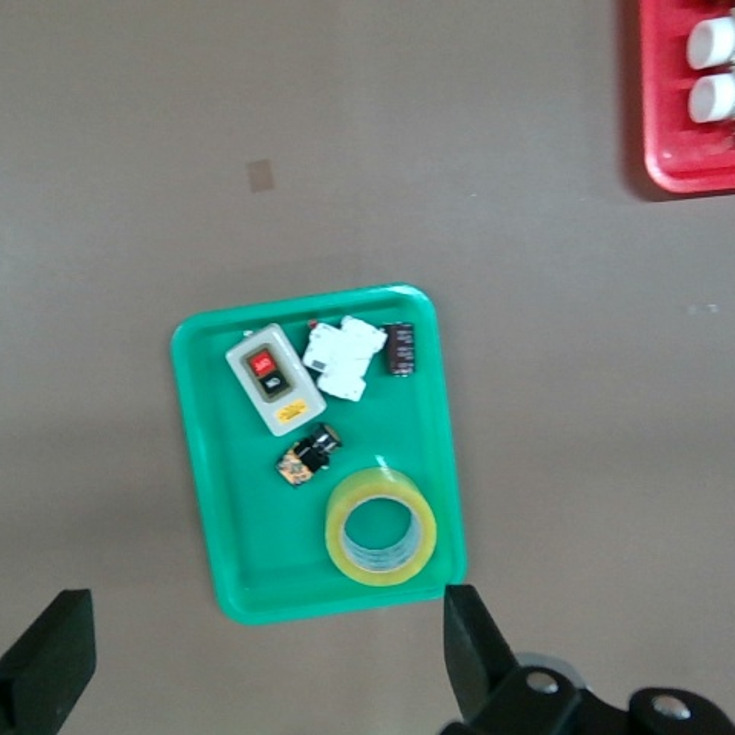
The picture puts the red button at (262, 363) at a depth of 56.3cm.
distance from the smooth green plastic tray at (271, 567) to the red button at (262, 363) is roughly 23.3cm
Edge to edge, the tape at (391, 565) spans 10.8cm.
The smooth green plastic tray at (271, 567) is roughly 26.4cm across.
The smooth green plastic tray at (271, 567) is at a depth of 64.2cm.
